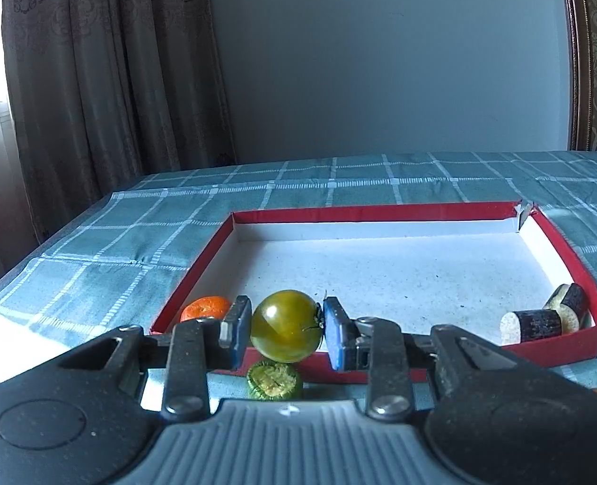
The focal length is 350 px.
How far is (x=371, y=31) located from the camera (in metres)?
0.985

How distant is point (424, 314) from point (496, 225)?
6.01 inches

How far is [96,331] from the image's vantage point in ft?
0.865

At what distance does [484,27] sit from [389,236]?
0.946m

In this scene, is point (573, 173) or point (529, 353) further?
point (573, 173)

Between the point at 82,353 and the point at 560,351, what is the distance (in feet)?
0.799

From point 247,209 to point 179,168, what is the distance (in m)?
0.655

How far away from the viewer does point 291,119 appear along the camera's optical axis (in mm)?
1231

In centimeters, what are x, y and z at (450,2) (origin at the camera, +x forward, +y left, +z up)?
(83.9, -48.6, 74.0)

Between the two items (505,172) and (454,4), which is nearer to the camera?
(505,172)

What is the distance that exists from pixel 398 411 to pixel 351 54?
1.194m

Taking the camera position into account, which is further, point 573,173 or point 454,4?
point 454,4

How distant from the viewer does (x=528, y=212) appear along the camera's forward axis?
1.033 ft

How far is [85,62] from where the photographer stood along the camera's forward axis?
66.3 cm

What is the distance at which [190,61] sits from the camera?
3.480 feet

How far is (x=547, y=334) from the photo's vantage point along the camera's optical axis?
0.172 metres

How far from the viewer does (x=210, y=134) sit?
49.43 inches

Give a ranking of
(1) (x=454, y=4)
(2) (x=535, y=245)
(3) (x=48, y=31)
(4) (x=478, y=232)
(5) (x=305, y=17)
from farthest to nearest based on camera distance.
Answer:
(5) (x=305, y=17), (1) (x=454, y=4), (3) (x=48, y=31), (4) (x=478, y=232), (2) (x=535, y=245)

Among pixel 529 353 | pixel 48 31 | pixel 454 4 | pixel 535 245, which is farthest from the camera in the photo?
pixel 454 4

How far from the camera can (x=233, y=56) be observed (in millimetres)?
1176

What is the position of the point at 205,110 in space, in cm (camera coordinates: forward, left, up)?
(121.6, 34.7, 48.9)

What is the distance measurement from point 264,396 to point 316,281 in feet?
0.458

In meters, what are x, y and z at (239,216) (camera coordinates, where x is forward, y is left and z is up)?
(0.370, 0.062, 0.028)
